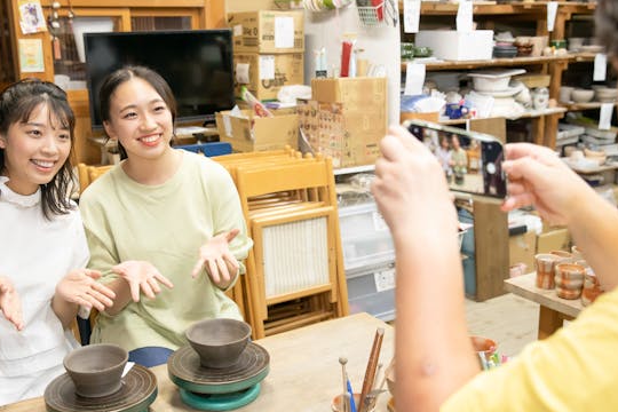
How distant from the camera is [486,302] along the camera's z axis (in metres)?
3.85

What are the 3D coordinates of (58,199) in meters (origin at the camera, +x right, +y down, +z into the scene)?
(-0.68, -0.02, 1.79)

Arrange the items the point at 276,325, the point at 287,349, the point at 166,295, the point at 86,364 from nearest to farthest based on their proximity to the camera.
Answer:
the point at 86,364 → the point at 287,349 → the point at 166,295 → the point at 276,325

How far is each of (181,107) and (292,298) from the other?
1.77 metres

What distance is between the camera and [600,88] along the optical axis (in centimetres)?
477

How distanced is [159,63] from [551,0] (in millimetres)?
2702

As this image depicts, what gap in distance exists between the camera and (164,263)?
195cm

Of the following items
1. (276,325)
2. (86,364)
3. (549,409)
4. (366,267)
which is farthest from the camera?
(366,267)

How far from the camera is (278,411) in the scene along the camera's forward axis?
4.26 feet

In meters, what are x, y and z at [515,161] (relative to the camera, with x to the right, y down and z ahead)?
(0.31, -0.07, 0.97)

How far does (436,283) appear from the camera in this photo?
26.3 inches

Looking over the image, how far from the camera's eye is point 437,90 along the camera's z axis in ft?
13.6

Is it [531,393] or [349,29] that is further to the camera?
[349,29]

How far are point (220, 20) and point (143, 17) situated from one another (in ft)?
1.50

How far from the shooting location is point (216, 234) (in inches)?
79.2

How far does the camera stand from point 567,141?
4.75 metres

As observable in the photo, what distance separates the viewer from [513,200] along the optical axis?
98 cm

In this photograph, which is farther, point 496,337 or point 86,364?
point 496,337

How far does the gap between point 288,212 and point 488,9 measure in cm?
244

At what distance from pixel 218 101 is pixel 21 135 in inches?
87.7

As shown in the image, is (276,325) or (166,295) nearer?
(166,295)

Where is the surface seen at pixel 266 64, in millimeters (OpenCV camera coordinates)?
(-249, -817, 3798)

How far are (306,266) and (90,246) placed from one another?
2.71 ft
